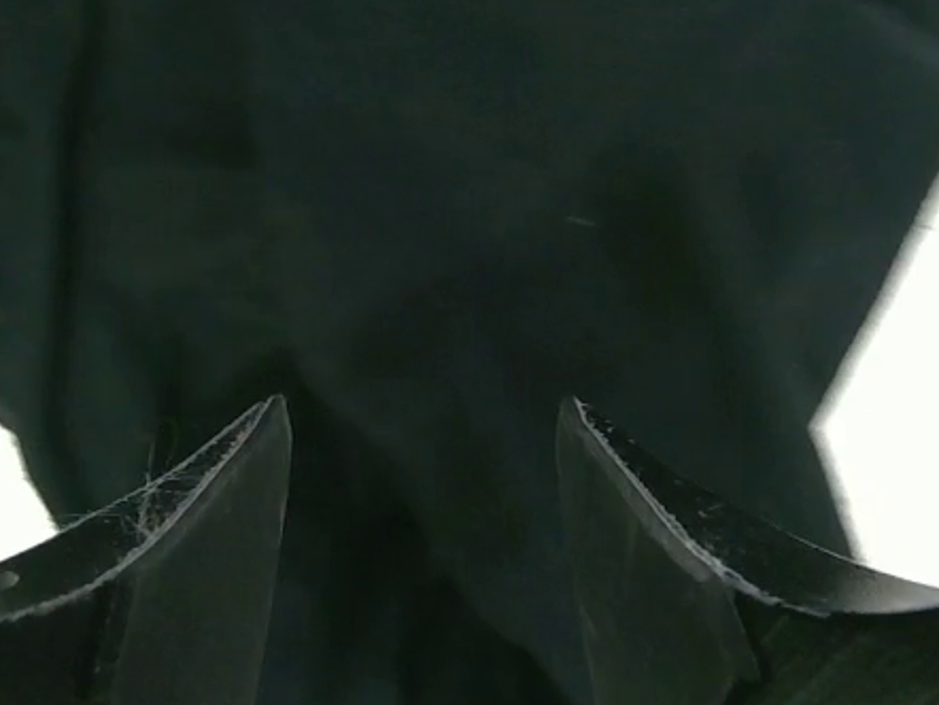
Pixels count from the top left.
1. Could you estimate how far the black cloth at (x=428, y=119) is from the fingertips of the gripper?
It's 8.6 cm.
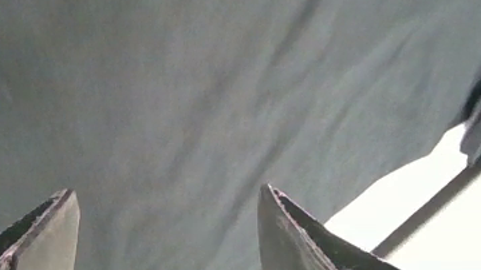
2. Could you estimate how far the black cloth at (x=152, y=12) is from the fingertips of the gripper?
It's 7.8 cm.
